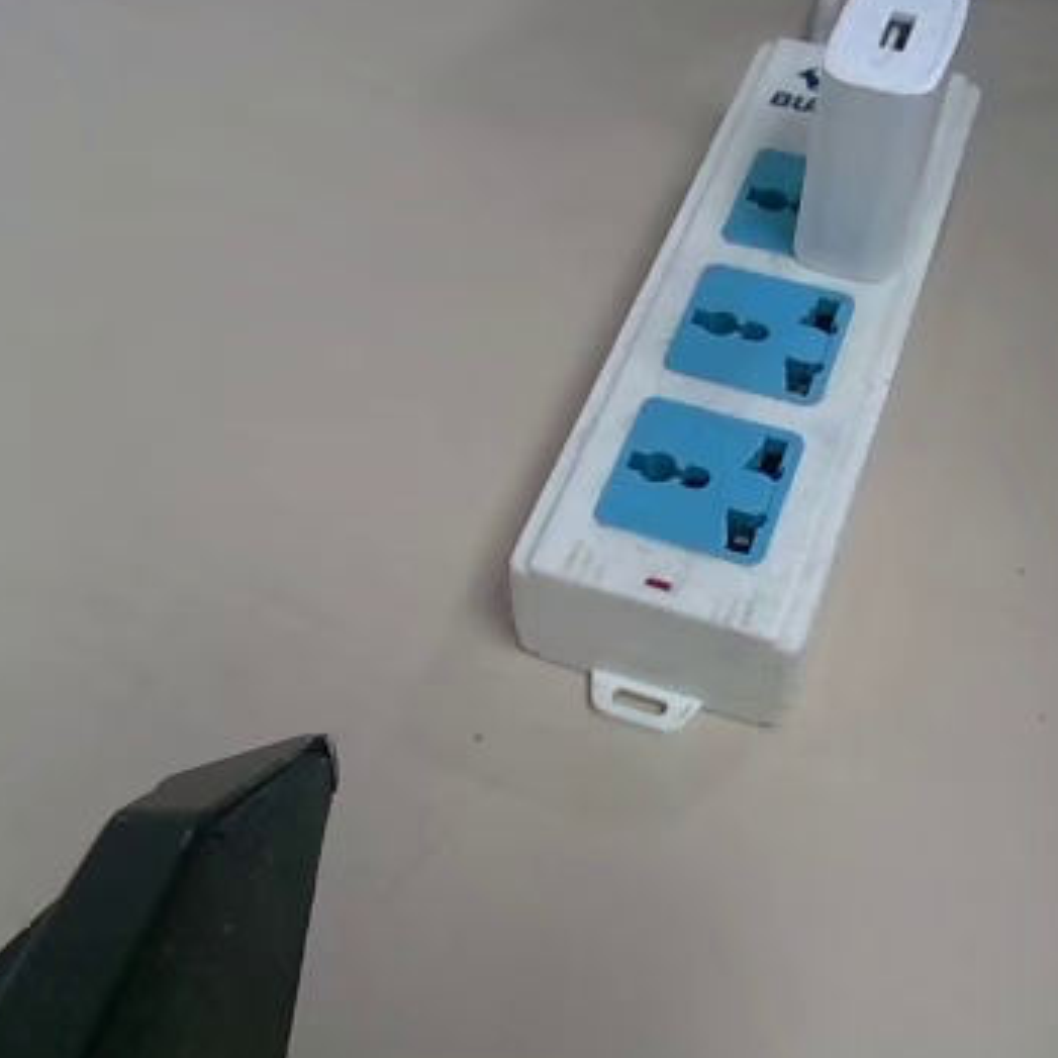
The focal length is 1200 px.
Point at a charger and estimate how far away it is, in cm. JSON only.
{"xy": [883, 125], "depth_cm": 22.8}
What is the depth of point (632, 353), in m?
0.253
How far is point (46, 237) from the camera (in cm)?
30.4
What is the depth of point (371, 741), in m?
0.242
